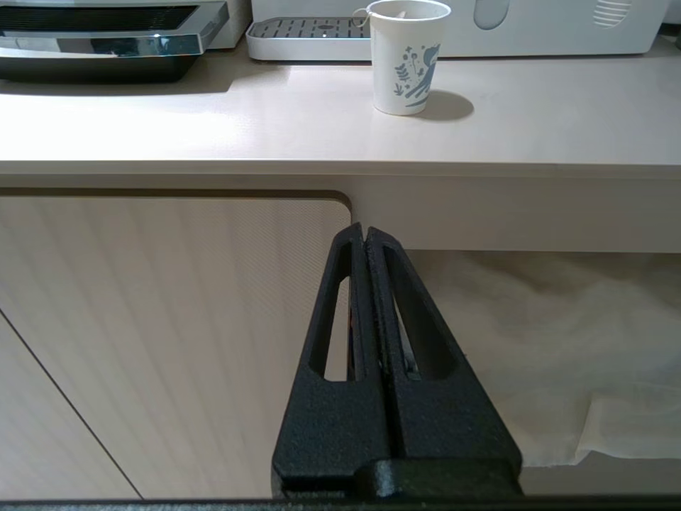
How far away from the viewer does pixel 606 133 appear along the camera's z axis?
42.7 cm

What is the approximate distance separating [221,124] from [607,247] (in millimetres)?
392

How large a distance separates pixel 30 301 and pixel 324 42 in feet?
1.465

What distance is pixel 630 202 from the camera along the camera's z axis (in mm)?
418

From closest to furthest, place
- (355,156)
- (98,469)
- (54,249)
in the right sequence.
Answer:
(355,156)
(54,249)
(98,469)

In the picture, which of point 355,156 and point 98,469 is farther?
point 98,469

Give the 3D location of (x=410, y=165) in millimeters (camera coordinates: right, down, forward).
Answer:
(59, -75, 391)

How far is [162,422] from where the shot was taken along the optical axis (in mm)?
685

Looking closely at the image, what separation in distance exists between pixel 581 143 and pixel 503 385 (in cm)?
43.9

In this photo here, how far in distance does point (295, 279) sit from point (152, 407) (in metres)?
0.349

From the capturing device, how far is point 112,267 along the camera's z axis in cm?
46.6

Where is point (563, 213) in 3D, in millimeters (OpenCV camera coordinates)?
(204, -38, 428)

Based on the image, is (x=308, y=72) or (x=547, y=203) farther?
(x=308, y=72)

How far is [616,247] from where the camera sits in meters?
0.457

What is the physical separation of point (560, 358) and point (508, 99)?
427 millimetres

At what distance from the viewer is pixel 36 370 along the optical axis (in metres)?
0.602

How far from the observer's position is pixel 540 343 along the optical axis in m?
0.705

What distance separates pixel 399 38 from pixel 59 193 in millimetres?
332

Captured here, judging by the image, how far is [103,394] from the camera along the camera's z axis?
636 mm

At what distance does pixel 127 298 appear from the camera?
1.632 feet

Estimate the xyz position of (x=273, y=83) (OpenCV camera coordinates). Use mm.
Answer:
(-74, -191, 512)

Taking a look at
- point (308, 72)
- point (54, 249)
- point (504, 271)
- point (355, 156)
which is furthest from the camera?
point (504, 271)

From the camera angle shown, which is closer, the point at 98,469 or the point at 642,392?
the point at 642,392
